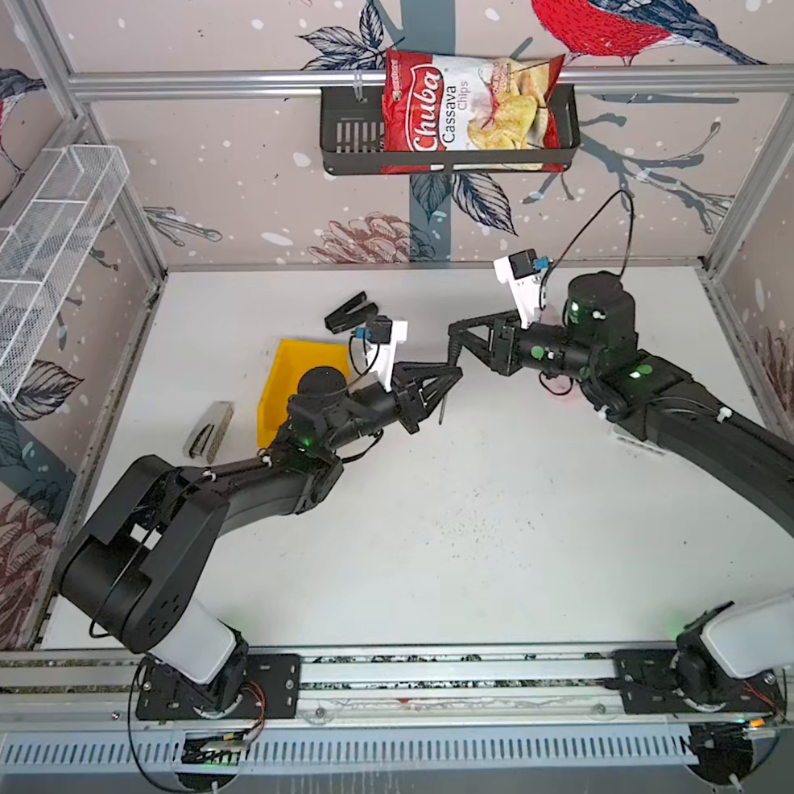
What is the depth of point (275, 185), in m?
1.132
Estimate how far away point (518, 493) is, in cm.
91.3
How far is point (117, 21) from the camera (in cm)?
89.1
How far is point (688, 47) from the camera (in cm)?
93.1
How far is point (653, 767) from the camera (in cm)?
69.8
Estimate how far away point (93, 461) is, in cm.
101.0
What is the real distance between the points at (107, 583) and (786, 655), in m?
0.604
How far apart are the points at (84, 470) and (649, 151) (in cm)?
115.1
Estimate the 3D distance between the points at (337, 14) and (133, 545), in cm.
77.9
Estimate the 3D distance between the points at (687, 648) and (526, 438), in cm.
37.1
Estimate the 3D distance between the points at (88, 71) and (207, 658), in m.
0.881
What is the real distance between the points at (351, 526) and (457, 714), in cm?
27.7
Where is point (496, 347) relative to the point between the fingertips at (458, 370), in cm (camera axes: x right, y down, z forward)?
3.9, -3.4, -7.3
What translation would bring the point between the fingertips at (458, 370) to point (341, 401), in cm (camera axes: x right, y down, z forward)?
-14.2, 2.3, -12.9
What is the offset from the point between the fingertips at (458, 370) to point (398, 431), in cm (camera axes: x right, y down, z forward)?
-8.4, 12.2, 20.2
